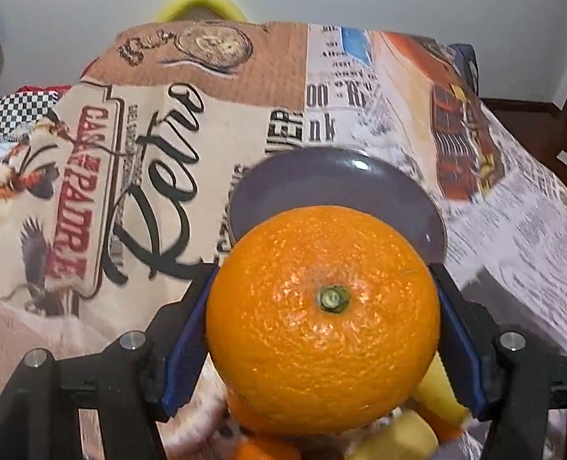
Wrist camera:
1. Depth to the worktop located at (30, 221), please.
a. 19.2 inches b. 10.6 inches
b. 10.6 inches
2. From the camera, how far is the surface at (145, 232)?
a. 34.7 inches b. 24.3 inches c. 17.0 inches d. 11.9 inches
d. 11.9 inches
3. For this image, determine the depth of the surface at (344, 222).
a. 3.9 inches b. 10.0 inches c. 2.4 inches d. 6.2 inches
a. 3.9 inches
4. Okay, the surface at (426, 83) versus the surface at (270, 457): which one's closer to the camera?
a. the surface at (426, 83) b. the surface at (270, 457)
b. the surface at (270, 457)
5. Report the depth value at the surface at (356, 6).
a. 29.9 inches b. 46.9 inches
b. 46.9 inches
6. ok so the surface at (195, 43) and the surface at (287, 334), which one is further away from the camera in this shot
a. the surface at (287, 334) b. the surface at (195, 43)
b. the surface at (195, 43)
7. What's the spatial distance between the surface at (270, 457) and the worktop located at (30, 221)?
a. 22.3 inches b. 46.3 inches c. 10.7 inches d. 96.2 inches
c. 10.7 inches
